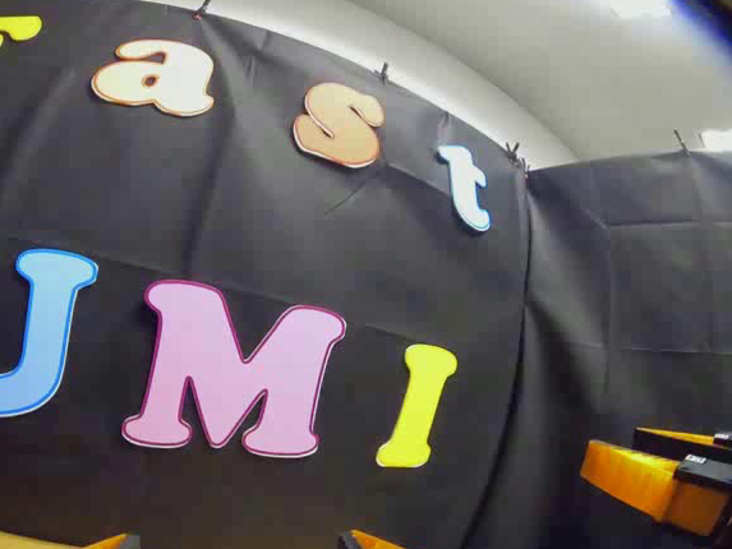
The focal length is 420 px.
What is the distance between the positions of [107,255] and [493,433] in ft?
3.093

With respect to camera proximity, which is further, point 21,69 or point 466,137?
point 466,137

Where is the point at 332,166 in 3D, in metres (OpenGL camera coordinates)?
(-0.052, 0.236, -0.765)

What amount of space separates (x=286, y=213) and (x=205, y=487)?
561 mm

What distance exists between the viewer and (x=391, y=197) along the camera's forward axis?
82.7 centimetres

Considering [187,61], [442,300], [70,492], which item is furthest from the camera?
[442,300]

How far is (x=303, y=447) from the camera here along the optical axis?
2.147 feet

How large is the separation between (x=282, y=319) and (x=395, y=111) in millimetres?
603

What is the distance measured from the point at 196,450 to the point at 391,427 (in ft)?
1.251

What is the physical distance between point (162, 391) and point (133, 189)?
372 millimetres

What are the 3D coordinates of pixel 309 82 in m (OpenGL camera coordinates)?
(-0.082, 0.462, -0.774)

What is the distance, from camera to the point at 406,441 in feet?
2.578

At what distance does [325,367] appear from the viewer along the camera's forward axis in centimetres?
69.7

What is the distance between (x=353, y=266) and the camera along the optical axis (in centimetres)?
75.3

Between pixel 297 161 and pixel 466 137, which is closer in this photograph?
pixel 297 161

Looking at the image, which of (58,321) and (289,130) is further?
(289,130)

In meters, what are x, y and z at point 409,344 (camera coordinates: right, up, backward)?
(0.089, -0.152, -0.801)

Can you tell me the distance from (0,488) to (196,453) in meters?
0.378

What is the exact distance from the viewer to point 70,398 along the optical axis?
18.63 inches

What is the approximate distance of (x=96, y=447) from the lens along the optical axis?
0.483 meters

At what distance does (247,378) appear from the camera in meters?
0.621

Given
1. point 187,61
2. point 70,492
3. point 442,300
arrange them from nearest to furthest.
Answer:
1. point 70,492
2. point 187,61
3. point 442,300

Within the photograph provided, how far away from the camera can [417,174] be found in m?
0.879
